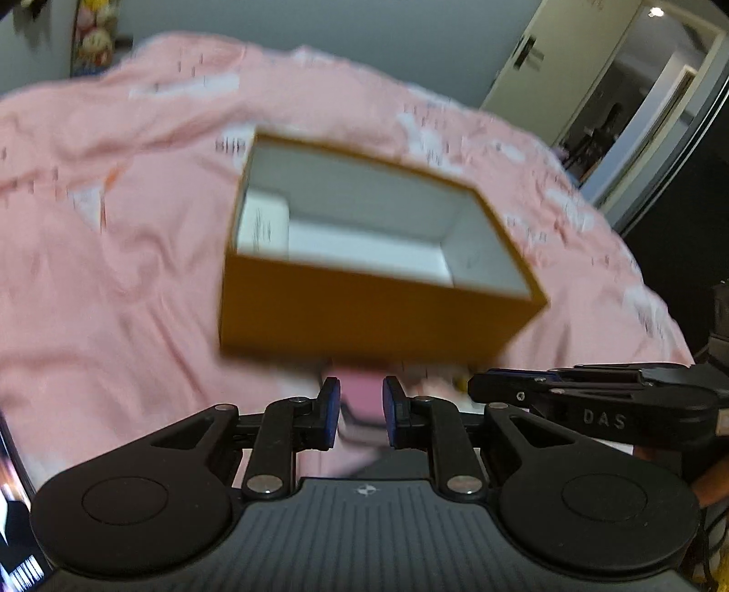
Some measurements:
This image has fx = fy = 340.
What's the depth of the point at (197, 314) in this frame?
28.0 cm
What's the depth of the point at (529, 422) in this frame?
8.4 cm
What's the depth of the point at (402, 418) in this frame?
10.2 cm
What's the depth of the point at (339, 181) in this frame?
40.1 cm
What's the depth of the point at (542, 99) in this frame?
182.0 cm
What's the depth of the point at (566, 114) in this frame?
191.7 cm
